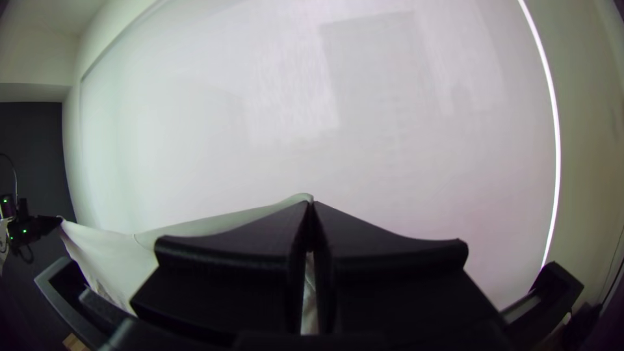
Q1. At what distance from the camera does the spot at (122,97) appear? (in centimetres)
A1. 44.8cm

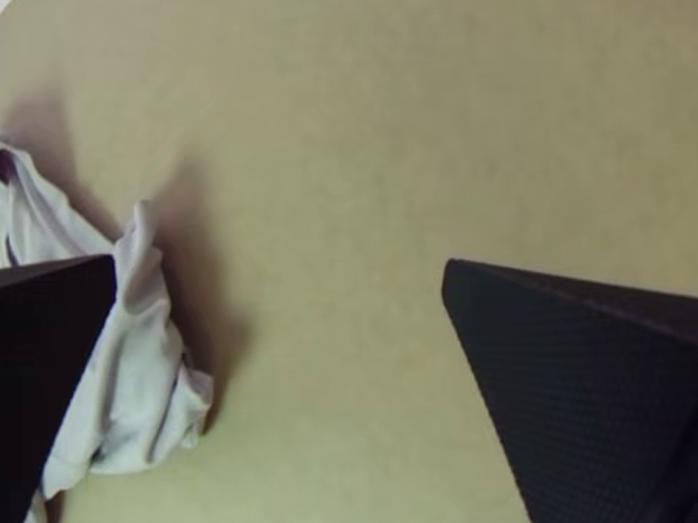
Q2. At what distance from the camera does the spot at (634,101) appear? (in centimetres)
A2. 20.6cm

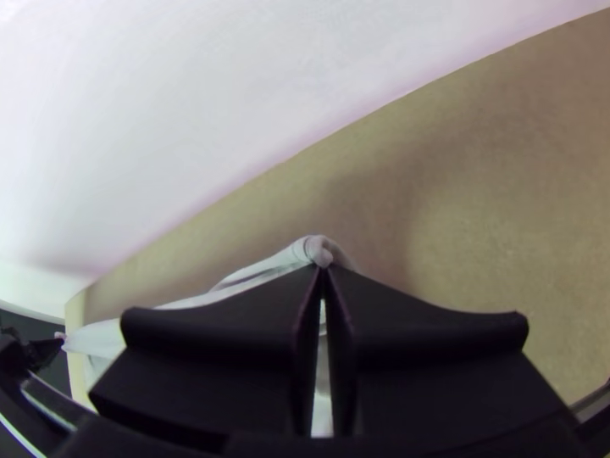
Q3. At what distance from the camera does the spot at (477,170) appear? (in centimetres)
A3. 13.1cm

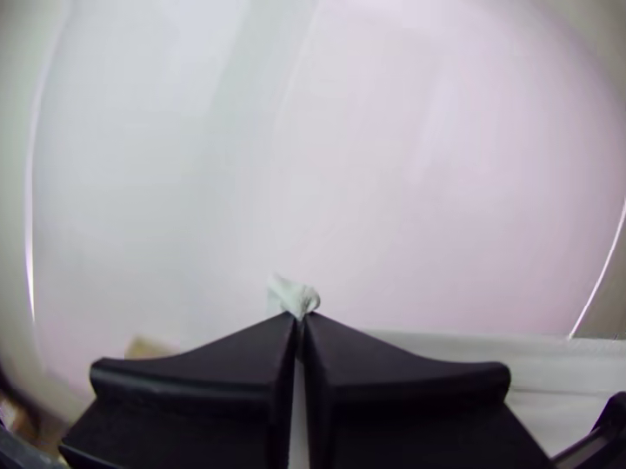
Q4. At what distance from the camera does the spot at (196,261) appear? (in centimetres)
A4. 60.3cm

